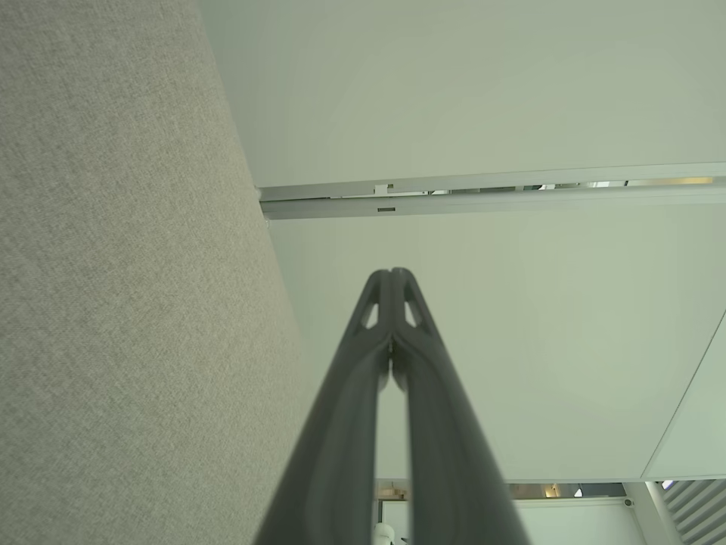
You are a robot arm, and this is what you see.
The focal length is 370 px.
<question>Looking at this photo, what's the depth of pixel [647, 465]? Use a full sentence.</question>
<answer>Along the camera's viewing axis, pixel [647, 465] is 97.1 cm out.</answer>
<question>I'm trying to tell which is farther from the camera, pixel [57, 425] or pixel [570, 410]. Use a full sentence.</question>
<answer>Between pixel [57, 425] and pixel [570, 410], the more distant from the lens is pixel [570, 410].</answer>
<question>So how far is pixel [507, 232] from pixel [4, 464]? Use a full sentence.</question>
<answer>The actual distance between pixel [507, 232] and pixel [4, 464] is close to 68.2 cm.</answer>
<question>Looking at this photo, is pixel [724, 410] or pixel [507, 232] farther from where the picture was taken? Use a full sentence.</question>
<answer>Out of pixel [724, 410] and pixel [507, 232], the one further from the camera is pixel [724, 410].</answer>
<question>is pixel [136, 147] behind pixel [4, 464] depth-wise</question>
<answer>Yes.</answer>
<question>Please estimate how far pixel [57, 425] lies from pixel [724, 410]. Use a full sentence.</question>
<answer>The distance from pixel [57, 425] to pixel [724, 410] is 120.2 cm.</answer>
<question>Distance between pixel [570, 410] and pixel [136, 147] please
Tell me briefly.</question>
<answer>Straight-line distance, pixel [570, 410] to pixel [136, 147]: 101.6 cm.</answer>
